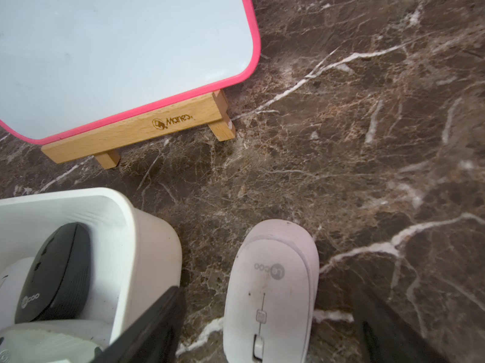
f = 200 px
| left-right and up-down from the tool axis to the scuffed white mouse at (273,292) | right by 4 mm, down by 27 mm |
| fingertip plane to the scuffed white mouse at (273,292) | 23 mm |
